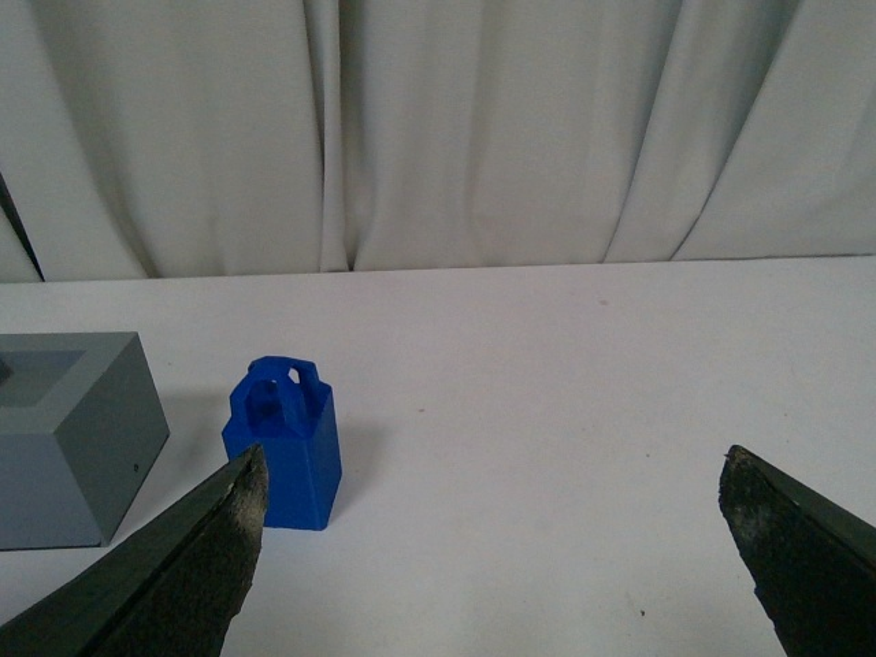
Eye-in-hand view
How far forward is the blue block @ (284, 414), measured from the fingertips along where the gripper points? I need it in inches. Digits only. 5.4
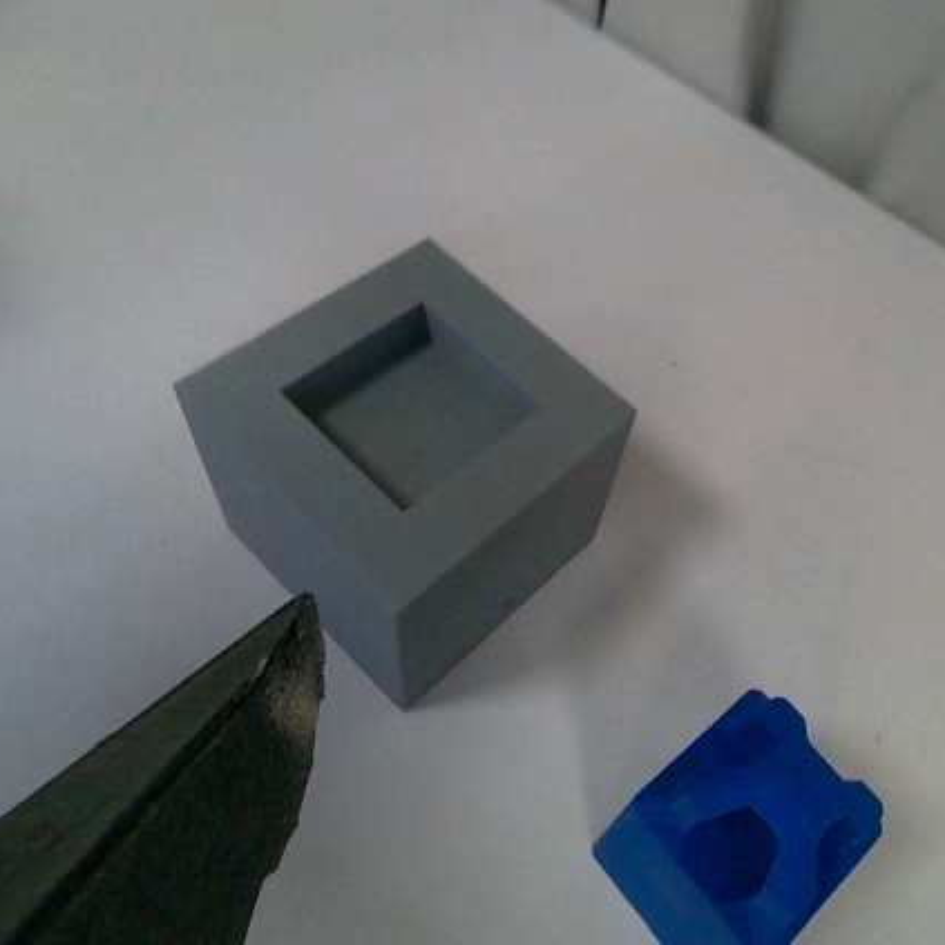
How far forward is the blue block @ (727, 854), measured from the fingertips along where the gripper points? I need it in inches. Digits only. 2.1
